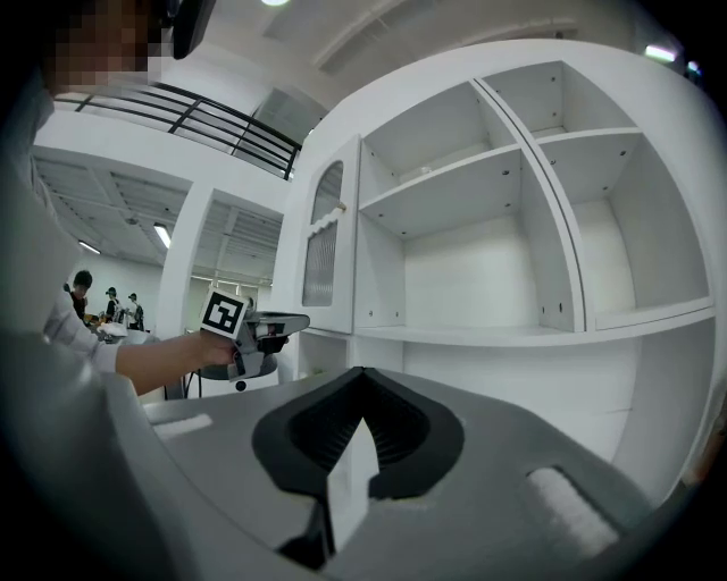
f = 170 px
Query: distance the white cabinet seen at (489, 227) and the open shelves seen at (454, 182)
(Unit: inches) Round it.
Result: Approx. 8 inches
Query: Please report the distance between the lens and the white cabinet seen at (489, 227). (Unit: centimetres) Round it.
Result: Approx. 40 centimetres
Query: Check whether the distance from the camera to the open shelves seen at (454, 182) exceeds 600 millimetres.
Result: No
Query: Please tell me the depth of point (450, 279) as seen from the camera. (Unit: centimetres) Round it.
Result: Approx. 47 centimetres
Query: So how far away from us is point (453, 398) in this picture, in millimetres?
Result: Approx. 67 millimetres
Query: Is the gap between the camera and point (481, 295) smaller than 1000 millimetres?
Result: Yes
